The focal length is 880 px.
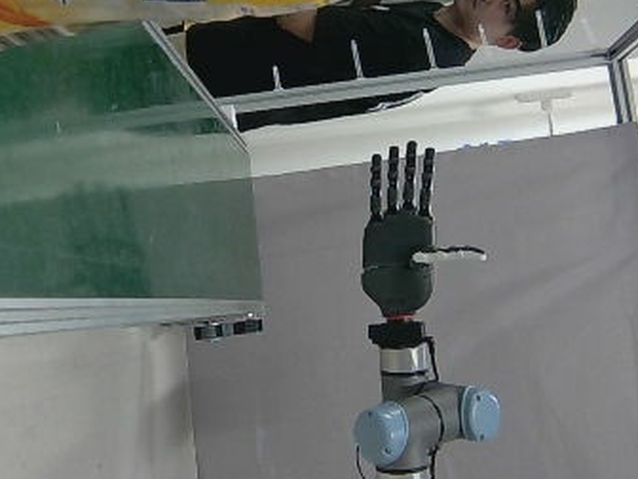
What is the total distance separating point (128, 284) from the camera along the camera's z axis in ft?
2.105

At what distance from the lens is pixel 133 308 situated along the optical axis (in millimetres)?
651

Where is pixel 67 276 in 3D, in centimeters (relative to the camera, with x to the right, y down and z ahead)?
(-14.6, 2.2, 50.3)

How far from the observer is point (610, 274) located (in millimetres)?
1730

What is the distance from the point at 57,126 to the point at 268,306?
1288 mm

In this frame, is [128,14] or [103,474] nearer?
[128,14]

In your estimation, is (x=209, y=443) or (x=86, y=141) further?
(x=209, y=443)

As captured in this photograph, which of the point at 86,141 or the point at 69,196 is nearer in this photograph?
the point at 69,196

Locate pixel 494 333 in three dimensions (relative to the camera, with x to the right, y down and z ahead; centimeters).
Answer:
(33.5, 17.8, 174.7)

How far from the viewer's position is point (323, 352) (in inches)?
69.54

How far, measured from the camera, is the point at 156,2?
0.296 m

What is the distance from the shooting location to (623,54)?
168.8cm

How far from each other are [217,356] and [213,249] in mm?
775

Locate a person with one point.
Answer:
[433, 21]

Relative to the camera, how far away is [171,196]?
0.825 metres

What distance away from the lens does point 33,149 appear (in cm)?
46.1

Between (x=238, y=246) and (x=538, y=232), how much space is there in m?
0.731

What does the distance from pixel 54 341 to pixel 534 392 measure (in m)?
1.017
